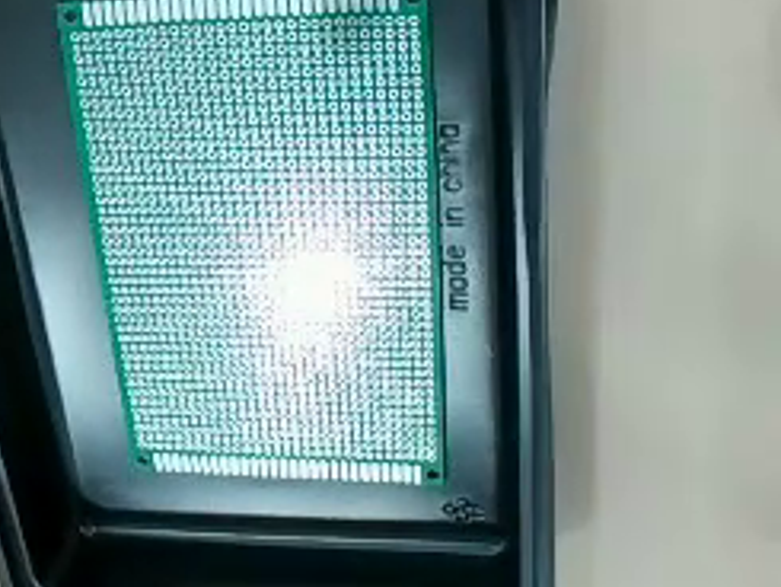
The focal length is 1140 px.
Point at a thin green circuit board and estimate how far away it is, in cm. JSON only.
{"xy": [253, 122], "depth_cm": 24.0}
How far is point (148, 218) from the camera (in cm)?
25.5
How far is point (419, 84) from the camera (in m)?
0.229
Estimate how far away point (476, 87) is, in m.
0.227
